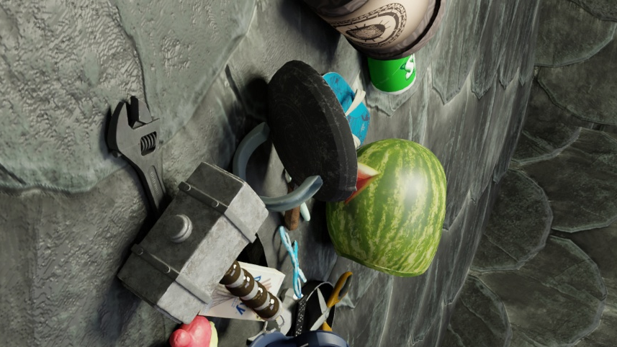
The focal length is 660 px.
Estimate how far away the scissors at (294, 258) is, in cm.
112.9
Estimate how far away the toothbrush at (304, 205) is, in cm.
112.7
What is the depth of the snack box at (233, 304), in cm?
96.2
